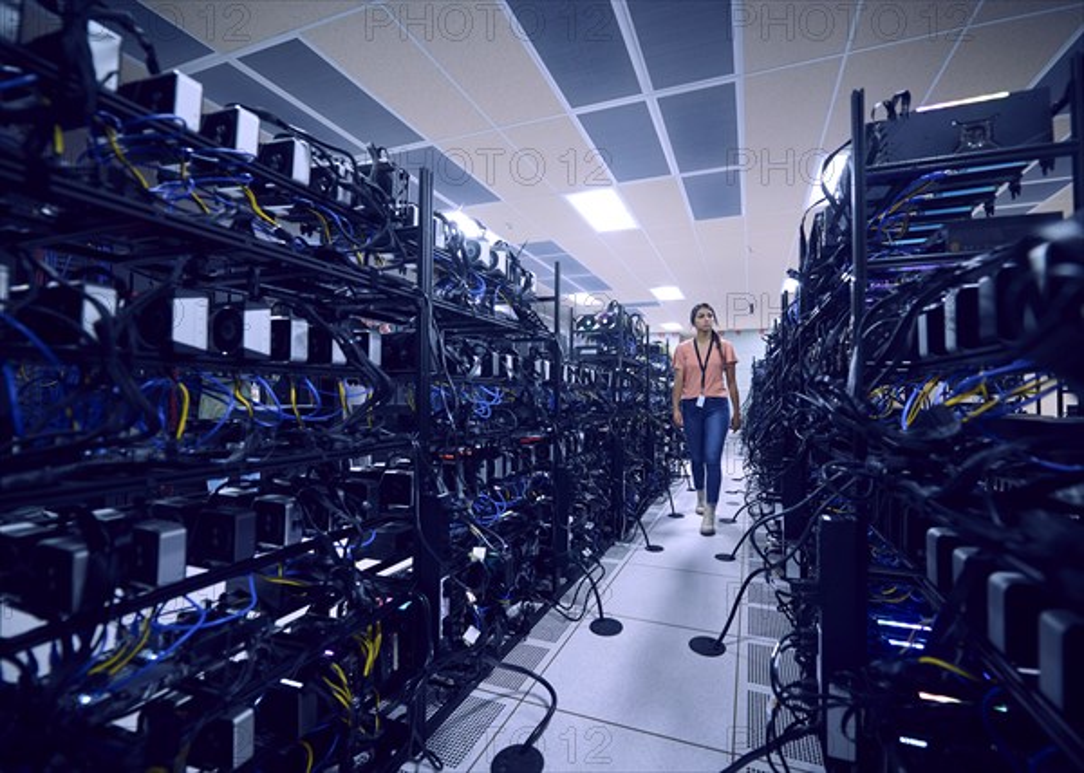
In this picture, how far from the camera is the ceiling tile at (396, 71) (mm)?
Around 2756mm.
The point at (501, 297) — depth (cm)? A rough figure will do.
Around 229cm.
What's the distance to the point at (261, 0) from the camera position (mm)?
Around 2311mm.
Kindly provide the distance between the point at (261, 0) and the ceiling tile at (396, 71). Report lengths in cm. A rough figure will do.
Around 62cm.
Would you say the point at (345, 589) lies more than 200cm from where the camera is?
No.
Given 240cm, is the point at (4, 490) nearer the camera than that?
Yes.
